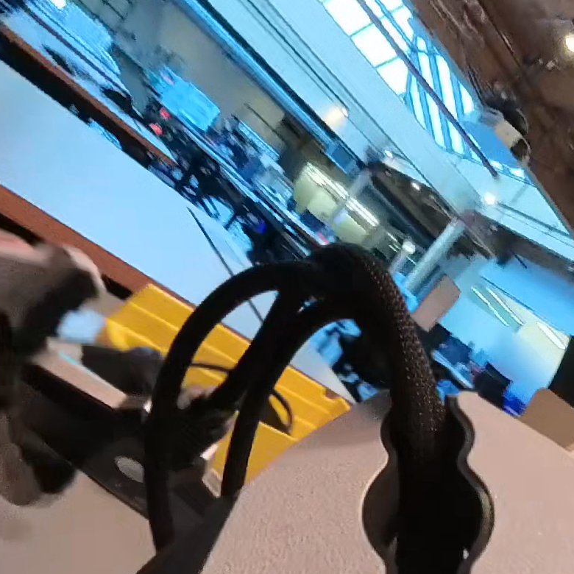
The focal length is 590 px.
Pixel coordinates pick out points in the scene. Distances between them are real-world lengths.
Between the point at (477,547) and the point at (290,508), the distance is 3 centimetres.
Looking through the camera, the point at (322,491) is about 9 centimetres away.
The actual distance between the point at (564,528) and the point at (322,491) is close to 4 centimetres.
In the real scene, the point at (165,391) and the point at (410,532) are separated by 9 centimetres, point to point.
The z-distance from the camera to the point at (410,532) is 10 centimetres.
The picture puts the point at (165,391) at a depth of 17 centimetres.
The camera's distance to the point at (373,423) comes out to 11 centimetres.
